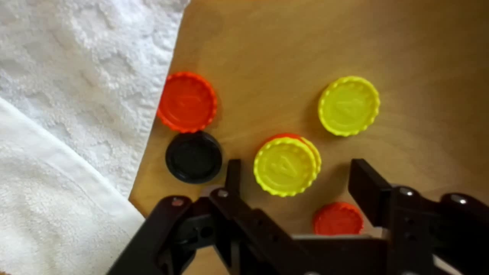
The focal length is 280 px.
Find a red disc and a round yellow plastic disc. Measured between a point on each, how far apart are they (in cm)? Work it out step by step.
Red disc: pixel (187, 108), depth: about 14.4 cm
Round yellow plastic disc: pixel (348, 100), depth: about 14.6 cm
Difference across the image: about 8.4 cm
Depth difference = 14.6 - 14.4 = 0.2 cm
Straight-line distance = sqrt(difference across the image^2 + depth difference^2) = sqrt(8.4^2 + 0.2^2) = 8.4 cm
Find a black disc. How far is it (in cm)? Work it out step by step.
Pixel: (194, 156)
Edges: (166, 161), (221, 155)
Apparent span = sqrt((221 - 166)^2 + (161 - 155)^2) = 55 px
Physical span: about 3.1 cm
Depth = focal length * physical span / apparent span = 280 * 3.1 / 55 = 15.8 cm
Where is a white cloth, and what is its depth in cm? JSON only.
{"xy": [87, 48], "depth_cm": 11.3}
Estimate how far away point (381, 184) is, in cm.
13.1
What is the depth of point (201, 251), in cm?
19.1
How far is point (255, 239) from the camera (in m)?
0.086
